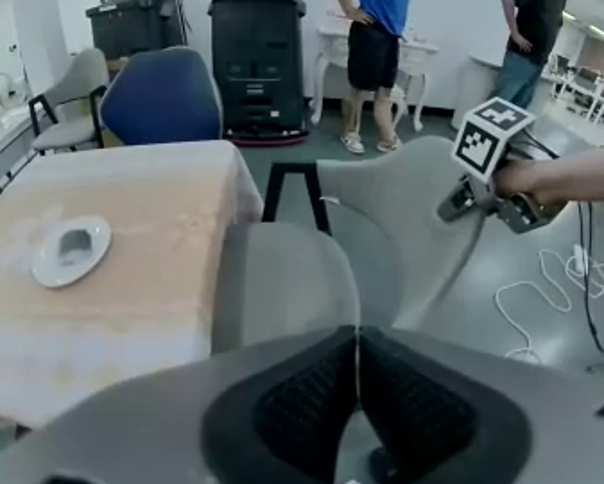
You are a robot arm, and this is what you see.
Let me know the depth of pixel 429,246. 42.5 cm
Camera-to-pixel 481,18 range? 159.9 cm
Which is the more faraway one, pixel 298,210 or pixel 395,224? pixel 298,210
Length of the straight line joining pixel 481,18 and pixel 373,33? 158.2 cm
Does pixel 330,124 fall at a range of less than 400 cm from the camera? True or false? true
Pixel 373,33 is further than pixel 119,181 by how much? 63.7 cm
